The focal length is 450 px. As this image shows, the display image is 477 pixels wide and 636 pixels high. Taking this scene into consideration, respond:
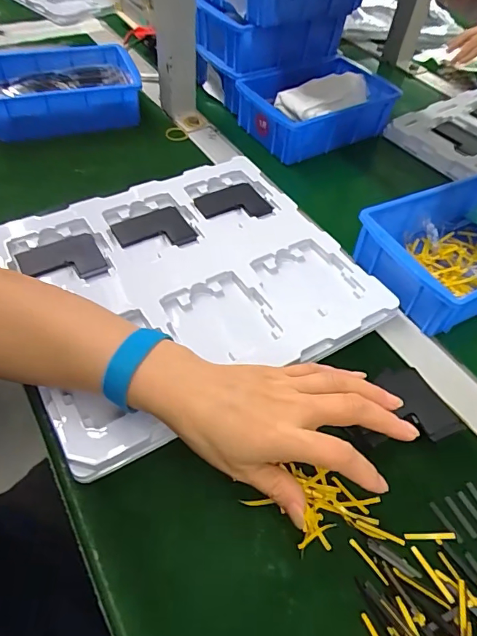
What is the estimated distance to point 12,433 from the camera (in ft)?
3.789

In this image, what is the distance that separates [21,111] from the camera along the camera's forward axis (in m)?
0.539

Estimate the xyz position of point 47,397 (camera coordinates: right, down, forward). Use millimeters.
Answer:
(-147, 61, 344)

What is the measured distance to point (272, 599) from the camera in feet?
0.960

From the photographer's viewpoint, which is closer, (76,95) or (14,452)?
(76,95)

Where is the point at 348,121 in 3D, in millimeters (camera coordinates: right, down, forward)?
(147, -263, 593)

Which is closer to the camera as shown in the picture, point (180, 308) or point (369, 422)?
point (369, 422)

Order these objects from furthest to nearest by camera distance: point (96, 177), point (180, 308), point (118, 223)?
point (96, 177) > point (118, 223) > point (180, 308)

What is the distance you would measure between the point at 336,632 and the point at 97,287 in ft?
1.070

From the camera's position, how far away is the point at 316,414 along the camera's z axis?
295 mm

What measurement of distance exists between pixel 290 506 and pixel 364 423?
0.071 metres

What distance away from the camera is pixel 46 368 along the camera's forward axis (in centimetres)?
32.3

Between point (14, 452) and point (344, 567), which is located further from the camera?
point (14, 452)

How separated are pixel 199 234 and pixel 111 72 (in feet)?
1.046

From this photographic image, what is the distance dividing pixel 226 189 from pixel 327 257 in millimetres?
152

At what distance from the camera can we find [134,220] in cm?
48.2

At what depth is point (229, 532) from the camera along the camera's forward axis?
0.312m

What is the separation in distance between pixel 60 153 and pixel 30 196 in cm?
6.9

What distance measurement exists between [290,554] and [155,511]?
9.6 centimetres

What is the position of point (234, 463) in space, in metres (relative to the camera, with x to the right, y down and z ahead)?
(-0.003, 0.094, 0.292)

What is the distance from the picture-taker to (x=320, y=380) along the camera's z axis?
0.311 meters

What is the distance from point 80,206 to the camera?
0.469 metres

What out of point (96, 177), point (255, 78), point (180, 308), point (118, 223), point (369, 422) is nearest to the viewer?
point (369, 422)
